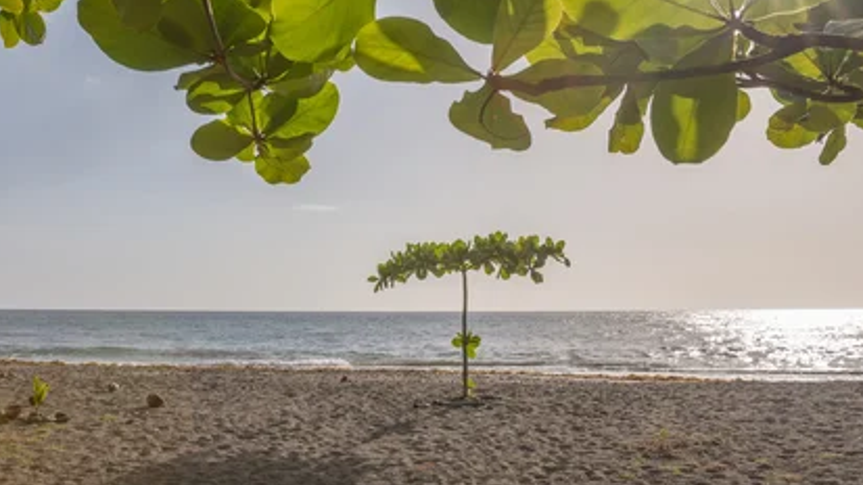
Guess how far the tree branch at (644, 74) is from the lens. 34.3 inches.
